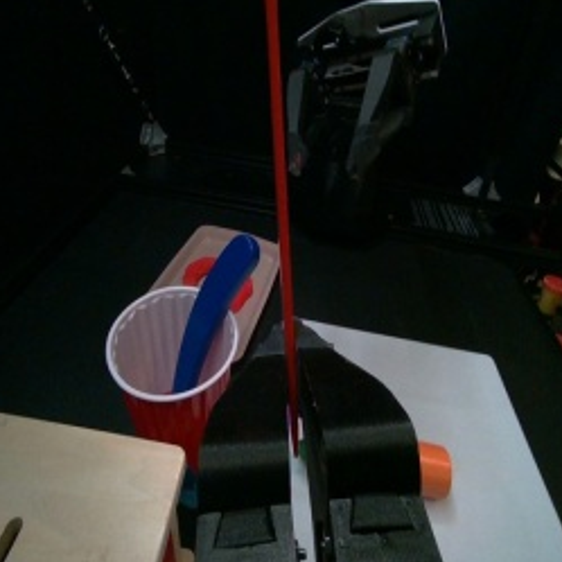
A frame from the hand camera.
From this vantage point, how far off is the point at column 384, row 466? I need it in cm. 7.4 centimeters
Could you estimate how far the point at column 222, row 161 is from the camera? I need it in cm. 85.0 centimeters
Depth estimate for the point at column 197, row 231, please. I need it in cm. 62.2 centimeters
As seen in the photo, which lies farther from the camera: the point at column 416, row 217 or the point at column 66, row 486? The point at column 416, row 217
